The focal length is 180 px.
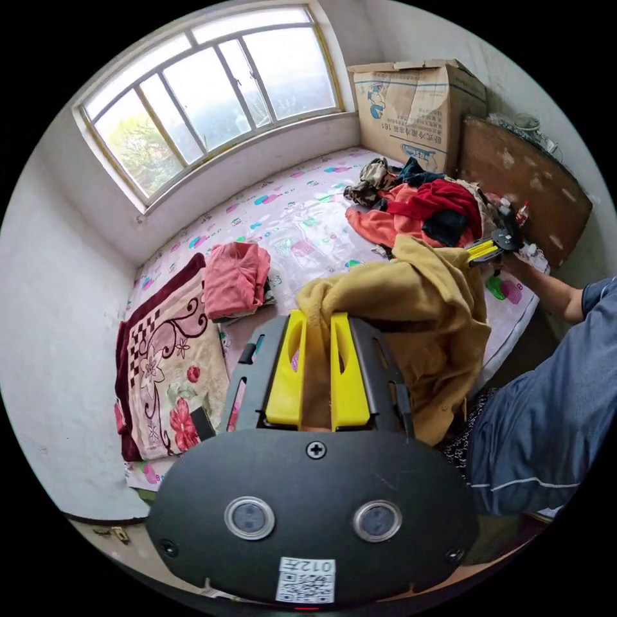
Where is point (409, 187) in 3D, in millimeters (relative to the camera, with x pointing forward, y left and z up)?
(617, -425, 546)

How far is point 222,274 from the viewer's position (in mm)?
661

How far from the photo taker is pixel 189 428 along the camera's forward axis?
0.52m

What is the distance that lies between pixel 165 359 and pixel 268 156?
179.3cm

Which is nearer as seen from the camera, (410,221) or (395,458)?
(395,458)

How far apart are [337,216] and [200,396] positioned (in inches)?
41.65

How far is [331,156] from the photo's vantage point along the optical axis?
1.39 m

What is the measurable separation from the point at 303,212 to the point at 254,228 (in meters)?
0.32

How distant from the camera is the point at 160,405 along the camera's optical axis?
59.3cm

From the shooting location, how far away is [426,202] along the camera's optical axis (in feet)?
1.73

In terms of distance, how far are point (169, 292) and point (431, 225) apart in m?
1.43

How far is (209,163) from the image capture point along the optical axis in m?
1.09

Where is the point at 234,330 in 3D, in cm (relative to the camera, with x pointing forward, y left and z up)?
(70.7, 32.0, -7.5)

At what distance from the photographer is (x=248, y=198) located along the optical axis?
1296 mm

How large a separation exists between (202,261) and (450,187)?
4.261 feet

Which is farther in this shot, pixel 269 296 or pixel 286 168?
pixel 286 168

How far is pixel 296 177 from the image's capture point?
50.10 inches

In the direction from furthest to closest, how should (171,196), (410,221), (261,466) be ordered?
(171,196), (410,221), (261,466)

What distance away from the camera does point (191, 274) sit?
36.73 inches

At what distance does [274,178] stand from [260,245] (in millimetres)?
990

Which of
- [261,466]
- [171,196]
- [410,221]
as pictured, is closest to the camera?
[261,466]

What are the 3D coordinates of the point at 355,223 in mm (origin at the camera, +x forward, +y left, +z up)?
(808, -211, 431)
